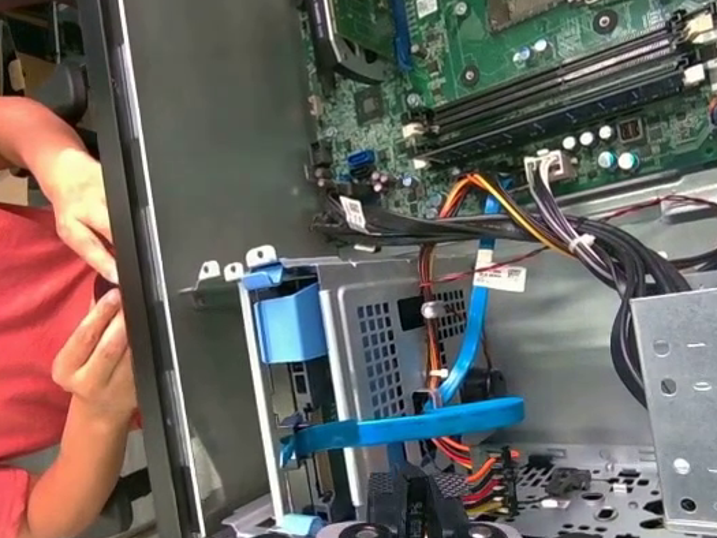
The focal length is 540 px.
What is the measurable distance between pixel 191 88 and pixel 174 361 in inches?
5.68

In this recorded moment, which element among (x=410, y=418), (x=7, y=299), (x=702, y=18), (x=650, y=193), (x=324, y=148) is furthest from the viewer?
(x=7, y=299)

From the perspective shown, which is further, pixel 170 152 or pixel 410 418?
pixel 170 152

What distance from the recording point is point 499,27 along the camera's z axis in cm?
30.3

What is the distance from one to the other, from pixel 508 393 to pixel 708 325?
8.35 inches

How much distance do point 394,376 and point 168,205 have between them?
5.26 inches

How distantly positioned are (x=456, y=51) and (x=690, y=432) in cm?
25.6

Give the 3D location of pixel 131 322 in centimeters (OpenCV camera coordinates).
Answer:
(-10.6, 2.5, 25.5)

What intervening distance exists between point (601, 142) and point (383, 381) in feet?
0.534

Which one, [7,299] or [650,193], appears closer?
[650,193]

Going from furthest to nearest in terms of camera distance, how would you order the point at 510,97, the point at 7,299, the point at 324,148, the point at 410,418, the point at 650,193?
the point at 7,299 → the point at 324,148 → the point at 510,97 → the point at 650,193 → the point at 410,418

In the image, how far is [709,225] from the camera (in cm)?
25.8

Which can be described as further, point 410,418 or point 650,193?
point 650,193

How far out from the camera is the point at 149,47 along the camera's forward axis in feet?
0.883

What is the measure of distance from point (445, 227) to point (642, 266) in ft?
0.296

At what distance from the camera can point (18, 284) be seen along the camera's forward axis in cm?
70.2

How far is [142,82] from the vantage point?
0.260 meters

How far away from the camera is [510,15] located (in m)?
0.300

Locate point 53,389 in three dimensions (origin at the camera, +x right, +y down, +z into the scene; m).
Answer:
(-0.398, 0.158, 0.712)

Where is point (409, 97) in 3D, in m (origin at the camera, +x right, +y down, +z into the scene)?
(0.032, -0.106, 0.339)

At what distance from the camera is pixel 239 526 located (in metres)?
0.246

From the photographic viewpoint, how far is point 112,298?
491 mm

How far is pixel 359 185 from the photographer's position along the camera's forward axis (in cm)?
34.8
